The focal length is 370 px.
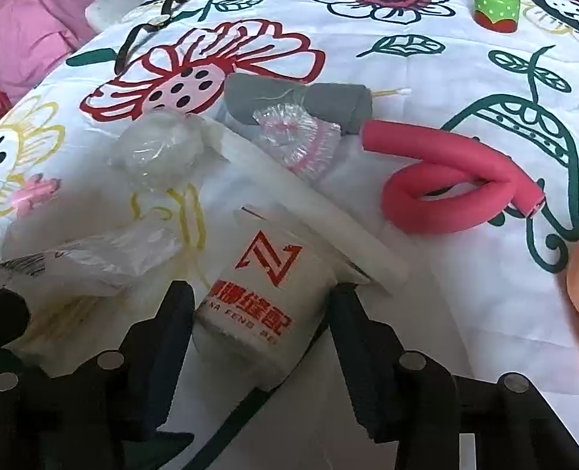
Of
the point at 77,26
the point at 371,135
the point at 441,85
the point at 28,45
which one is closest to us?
the point at 371,135

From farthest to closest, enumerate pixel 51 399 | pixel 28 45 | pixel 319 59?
1. pixel 28 45
2. pixel 319 59
3. pixel 51 399

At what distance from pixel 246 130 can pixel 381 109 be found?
8.0 centimetres

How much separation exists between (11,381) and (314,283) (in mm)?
93

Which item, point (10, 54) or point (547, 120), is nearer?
point (547, 120)

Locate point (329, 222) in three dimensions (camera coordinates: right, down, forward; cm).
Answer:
(1.7, -0.5, 15.8)

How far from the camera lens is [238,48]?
0.876ft

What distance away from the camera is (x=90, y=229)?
0.591ft

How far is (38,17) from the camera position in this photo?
929 mm

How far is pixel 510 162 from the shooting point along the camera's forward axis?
0.140 meters

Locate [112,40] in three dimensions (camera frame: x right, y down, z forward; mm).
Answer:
(-202, -221, 341)

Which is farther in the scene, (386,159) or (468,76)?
(468,76)

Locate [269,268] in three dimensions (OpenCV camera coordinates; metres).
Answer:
(-0.006, 0.011, 0.114)

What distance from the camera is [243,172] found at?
7.19 inches

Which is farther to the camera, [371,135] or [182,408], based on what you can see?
[371,135]

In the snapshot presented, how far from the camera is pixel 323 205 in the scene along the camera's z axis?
0.529 feet

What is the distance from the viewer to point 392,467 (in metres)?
0.104

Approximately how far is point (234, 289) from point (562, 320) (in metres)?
0.134

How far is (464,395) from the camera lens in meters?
0.074

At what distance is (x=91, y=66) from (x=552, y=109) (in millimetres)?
412

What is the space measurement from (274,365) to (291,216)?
0.075 metres

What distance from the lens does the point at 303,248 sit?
0.398ft

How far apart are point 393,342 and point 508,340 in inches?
2.62
